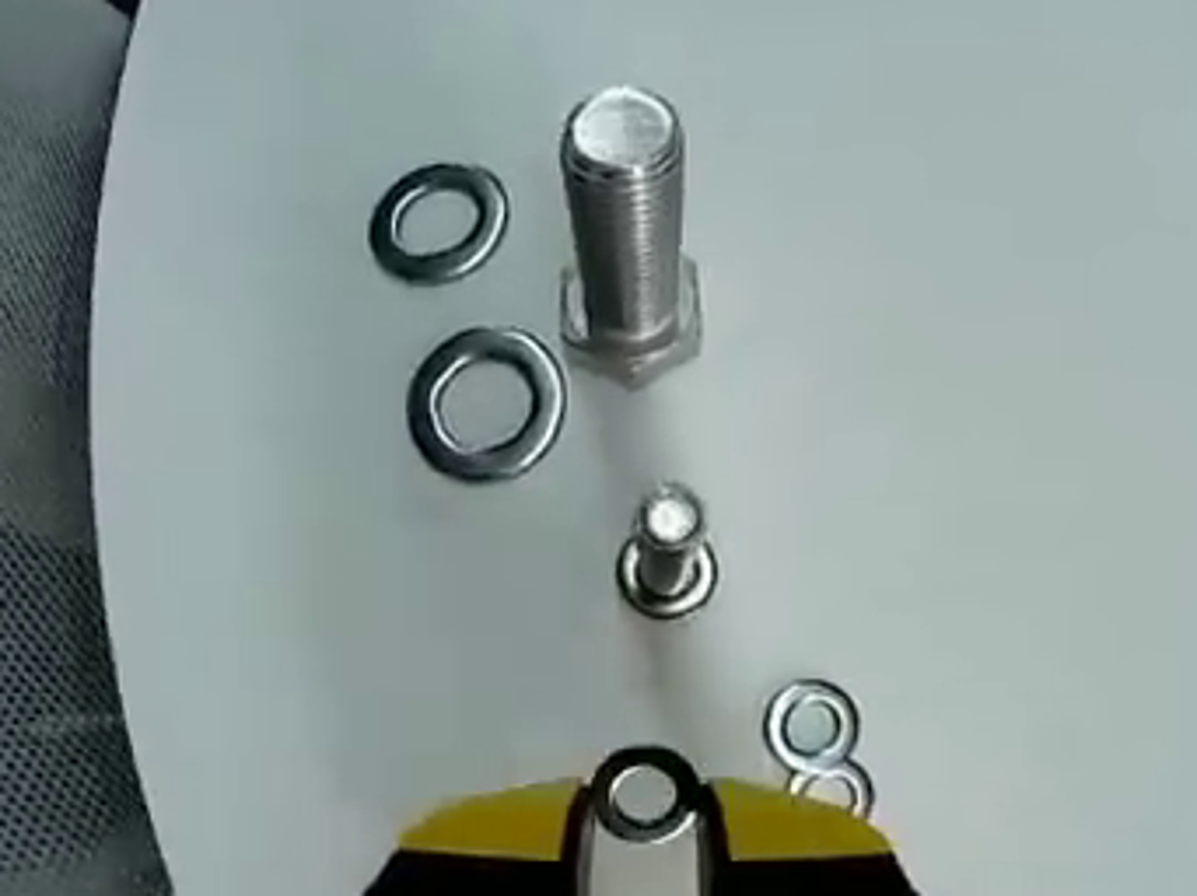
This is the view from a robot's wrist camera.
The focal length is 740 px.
1. Is the small steel washer at (477,187) or is the large bolt at (631,285) the farther one from the camera?
small steel washer
2. What does the large bolt at (631,285) measure across in centimetres?
1.8
